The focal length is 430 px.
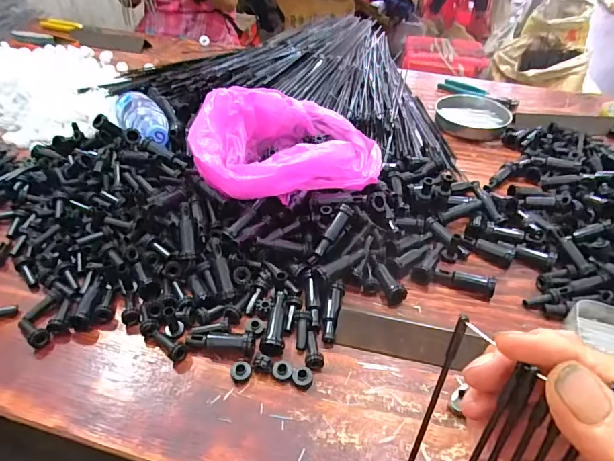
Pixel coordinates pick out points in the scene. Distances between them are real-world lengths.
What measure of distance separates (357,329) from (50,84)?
690mm

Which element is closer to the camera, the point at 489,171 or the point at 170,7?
the point at 489,171

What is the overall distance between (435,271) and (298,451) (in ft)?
0.807

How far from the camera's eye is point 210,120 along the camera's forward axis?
20.41 inches

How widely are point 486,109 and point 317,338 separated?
1.861 feet

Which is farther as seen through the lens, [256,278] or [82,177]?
[82,177]

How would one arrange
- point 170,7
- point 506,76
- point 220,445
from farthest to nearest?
point 506,76 → point 170,7 → point 220,445

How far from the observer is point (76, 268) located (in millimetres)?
481

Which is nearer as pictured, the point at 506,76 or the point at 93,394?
the point at 93,394

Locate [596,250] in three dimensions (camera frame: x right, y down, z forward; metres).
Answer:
(0.341, 0.024, 0.505)

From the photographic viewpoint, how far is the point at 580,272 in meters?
0.490

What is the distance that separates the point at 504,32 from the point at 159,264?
1.756 m

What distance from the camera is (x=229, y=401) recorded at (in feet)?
1.248

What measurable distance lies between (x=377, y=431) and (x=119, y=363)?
9.70 inches

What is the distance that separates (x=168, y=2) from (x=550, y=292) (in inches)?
50.44

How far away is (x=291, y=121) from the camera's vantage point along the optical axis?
1.941 ft

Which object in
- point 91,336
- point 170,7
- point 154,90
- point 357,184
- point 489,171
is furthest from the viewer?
point 170,7

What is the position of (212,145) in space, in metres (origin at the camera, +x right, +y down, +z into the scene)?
(-0.111, -0.100, 0.502)

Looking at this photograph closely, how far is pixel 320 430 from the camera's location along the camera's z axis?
368mm

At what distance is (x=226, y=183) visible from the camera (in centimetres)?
47.4

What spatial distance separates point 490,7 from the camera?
2.473 metres

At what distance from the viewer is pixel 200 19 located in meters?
1.302

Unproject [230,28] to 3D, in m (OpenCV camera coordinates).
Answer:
(-0.244, -0.645, 1.368)
